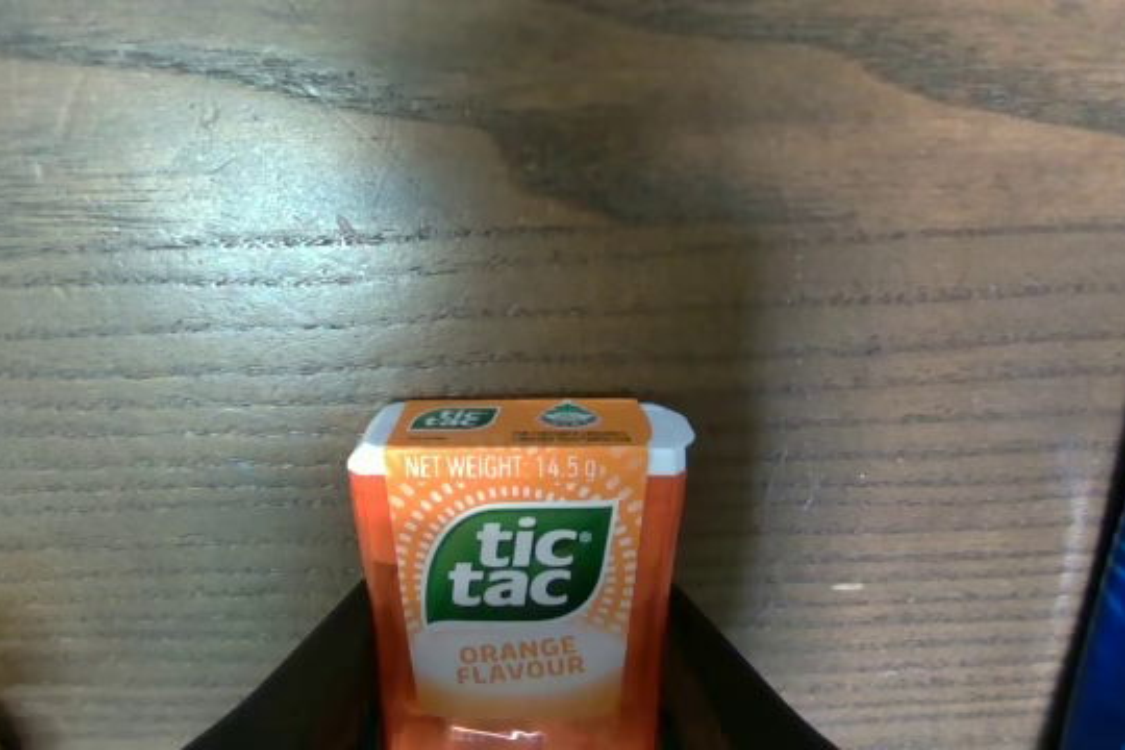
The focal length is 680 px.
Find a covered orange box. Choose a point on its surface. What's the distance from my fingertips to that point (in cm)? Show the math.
Where the fingertips would meet: pixel (507, 626), depth ~ 9.6 cm
Covered orange box: pixel (517, 492), depth ~ 7.3 cm
Forward = object depth - fingertip depth = 7.3 - 9.6 = -2.3 cm
Right of the fingertips ~ 0.1 cm
Down from the fingertips ~ -2.3 cm
Total distance = sqrt(forward**2 + right**2 + down**2) = sqrt((-2.3)**2 + 0.1**2 + (-2.3)**2) = 3.3 cm
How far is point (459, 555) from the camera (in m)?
0.075
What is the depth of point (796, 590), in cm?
9.9
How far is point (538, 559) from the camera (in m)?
0.075
